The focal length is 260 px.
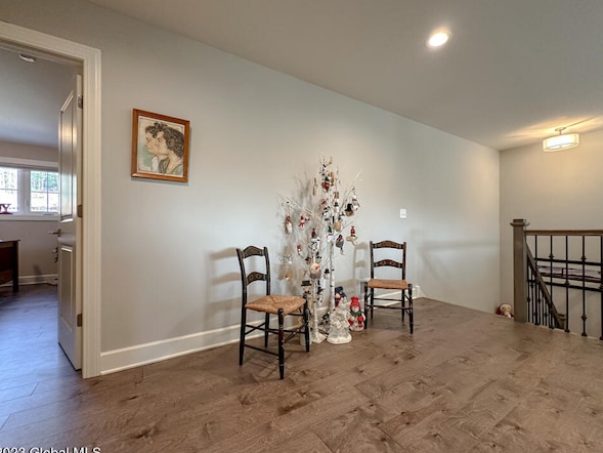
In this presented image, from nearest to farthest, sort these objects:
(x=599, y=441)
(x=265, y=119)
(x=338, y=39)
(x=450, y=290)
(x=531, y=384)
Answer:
(x=599, y=441)
(x=531, y=384)
(x=338, y=39)
(x=265, y=119)
(x=450, y=290)

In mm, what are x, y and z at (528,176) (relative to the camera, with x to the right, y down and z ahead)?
(4077, -886, 4520)

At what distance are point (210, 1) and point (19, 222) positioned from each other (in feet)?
18.4

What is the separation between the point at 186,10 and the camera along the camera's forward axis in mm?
1874

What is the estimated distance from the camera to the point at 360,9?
1.81m

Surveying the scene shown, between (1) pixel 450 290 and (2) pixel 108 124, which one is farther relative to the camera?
(1) pixel 450 290

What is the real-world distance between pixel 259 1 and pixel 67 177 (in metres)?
1.99

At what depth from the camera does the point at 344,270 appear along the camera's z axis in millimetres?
3047

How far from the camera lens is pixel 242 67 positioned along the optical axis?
240 centimetres

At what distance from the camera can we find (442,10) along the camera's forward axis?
1.78 metres

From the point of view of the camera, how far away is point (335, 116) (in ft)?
9.80

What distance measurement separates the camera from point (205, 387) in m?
1.66

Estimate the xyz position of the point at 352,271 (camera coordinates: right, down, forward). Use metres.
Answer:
(0.63, 0.54, 3.12)

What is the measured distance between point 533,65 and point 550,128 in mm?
2178

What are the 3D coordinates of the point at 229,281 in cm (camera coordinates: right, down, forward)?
(-63, 49, 232)

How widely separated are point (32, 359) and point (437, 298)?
179 inches

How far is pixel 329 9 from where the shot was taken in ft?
5.96

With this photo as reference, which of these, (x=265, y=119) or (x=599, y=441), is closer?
(x=599, y=441)

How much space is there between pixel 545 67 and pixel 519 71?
0.63 feet

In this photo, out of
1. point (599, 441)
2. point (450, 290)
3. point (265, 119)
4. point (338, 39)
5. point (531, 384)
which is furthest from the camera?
point (450, 290)

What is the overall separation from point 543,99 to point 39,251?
8.19m

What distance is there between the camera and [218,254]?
227cm

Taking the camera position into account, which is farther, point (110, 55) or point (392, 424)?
point (110, 55)
